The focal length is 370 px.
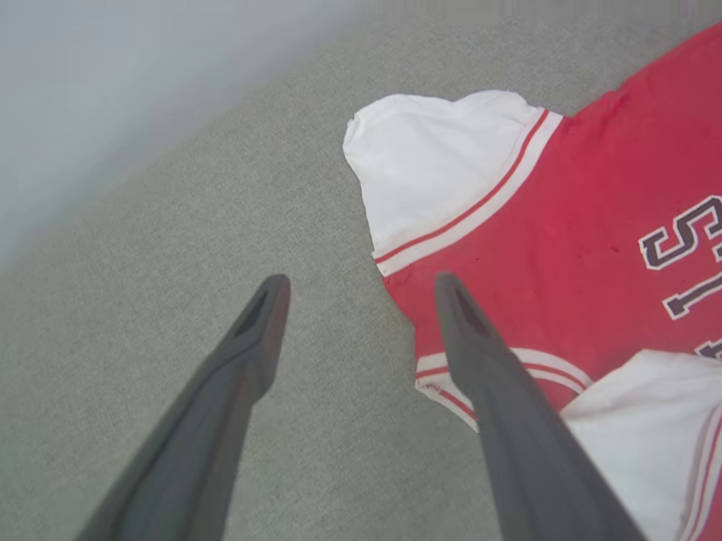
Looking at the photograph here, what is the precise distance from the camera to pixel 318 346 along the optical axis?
0.815 feet

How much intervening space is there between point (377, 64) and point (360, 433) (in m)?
0.299

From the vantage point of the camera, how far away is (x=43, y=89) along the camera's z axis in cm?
39.5

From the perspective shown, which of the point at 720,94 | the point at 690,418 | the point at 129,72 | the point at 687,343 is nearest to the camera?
the point at 690,418

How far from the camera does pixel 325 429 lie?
0.233 metres

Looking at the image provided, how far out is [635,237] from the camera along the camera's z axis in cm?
22.7

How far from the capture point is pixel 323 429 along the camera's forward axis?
233 millimetres

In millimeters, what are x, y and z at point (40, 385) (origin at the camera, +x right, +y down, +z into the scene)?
(-248, 89, 291)

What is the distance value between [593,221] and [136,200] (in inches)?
14.62

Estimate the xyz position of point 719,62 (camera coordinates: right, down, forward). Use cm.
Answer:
(27.3, -15.8, 25.0)

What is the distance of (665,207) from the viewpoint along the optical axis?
0.229 metres

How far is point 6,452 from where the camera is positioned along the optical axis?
28.1cm

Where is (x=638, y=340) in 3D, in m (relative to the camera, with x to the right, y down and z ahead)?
(0.167, 0.043, 0.213)

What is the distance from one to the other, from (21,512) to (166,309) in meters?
0.176

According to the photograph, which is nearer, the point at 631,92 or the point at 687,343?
the point at 687,343

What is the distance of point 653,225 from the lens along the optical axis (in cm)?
22.7

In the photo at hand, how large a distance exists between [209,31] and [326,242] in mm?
347

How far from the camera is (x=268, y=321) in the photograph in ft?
0.289

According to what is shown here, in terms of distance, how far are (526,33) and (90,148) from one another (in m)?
0.519

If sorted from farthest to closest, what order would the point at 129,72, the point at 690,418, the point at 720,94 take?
1. the point at 129,72
2. the point at 720,94
3. the point at 690,418

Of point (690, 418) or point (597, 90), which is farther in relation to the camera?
point (597, 90)

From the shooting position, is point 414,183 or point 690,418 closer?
point 690,418

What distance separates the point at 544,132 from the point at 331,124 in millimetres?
166
